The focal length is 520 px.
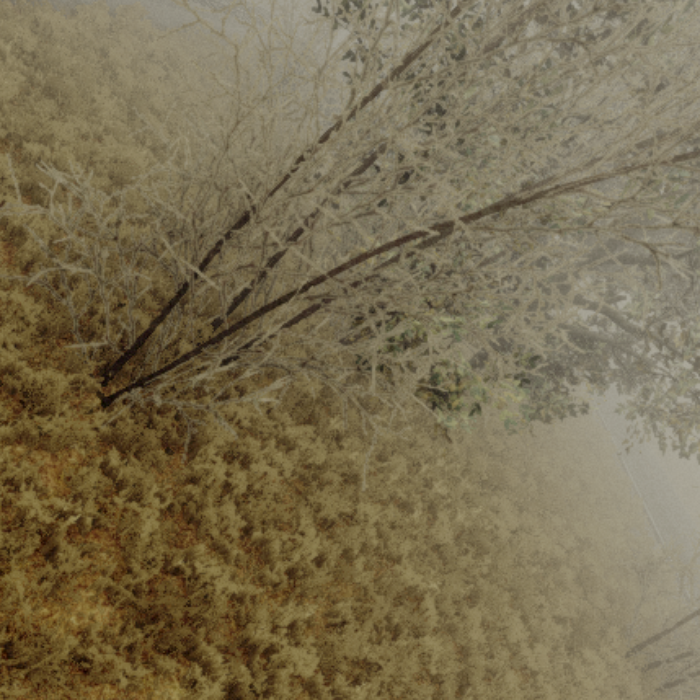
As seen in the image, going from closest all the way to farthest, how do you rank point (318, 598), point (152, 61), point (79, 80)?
point (318, 598) → point (79, 80) → point (152, 61)

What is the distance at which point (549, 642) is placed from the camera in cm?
1016

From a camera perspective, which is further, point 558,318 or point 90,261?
point 90,261

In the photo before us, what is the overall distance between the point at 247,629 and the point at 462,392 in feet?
15.1

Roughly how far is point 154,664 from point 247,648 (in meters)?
1.22

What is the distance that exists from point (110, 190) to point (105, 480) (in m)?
5.97

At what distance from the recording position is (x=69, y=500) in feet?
17.2

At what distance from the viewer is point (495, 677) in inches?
313

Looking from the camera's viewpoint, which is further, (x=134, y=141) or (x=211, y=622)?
(x=134, y=141)

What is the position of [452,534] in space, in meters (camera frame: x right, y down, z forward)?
(1.91, 3.46, 9.76)

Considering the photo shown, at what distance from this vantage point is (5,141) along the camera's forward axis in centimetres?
867

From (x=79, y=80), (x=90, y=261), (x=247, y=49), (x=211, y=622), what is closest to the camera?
(x=211, y=622)

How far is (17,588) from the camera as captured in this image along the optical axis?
4263mm

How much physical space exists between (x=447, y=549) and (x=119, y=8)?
17215 millimetres

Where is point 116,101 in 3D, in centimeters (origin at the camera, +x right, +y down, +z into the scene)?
(-538, -569, 1199)

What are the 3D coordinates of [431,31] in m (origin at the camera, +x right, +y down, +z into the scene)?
(0.78, -3.07, 5.08)

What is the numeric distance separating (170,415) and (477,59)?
17.9 ft

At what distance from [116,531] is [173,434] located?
58.4 inches

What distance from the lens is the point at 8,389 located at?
578 cm

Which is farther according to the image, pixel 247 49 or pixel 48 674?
pixel 247 49

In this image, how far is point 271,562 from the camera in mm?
6770

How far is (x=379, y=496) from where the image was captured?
9446 mm

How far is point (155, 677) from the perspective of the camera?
5034mm
